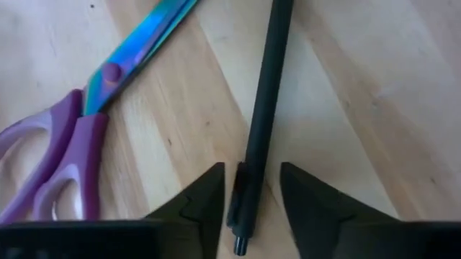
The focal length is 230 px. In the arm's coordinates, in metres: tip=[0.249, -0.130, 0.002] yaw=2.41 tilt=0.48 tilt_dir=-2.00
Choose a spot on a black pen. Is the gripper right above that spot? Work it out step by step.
Black pen: pixel (261, 122)
Spot straight below the gripper: (254, 172)
Gap right in the picture ≈ 0.004 m
Gap up in the picture ≈ 0.022 m
Picture right, in the arm's axes = (cos(yaw), sin(yaw)) = (cos(2.41), sin(2.41)) = (-0.744, 0.668)
Picture up, in the arm's axes = (-sin(yaw), cos(yaw)) = (-0.668, -0.744)
Move = gap right × picture right + gap up × picture up = 0.004 × (-0.744, 0.668) + 0.022 × (-0.668, -0.744) = (-0.018, -0.014) m
Target = tip + move = (0.249, -0.130) + (-0.018, -0.014) = (0.231, -0.144) m
Distance to move = √((-0.018)² + (-0.014)²) = 0.023 m
Lined up (within 0.02 m)? 0.023 ≥ 0.02, so no
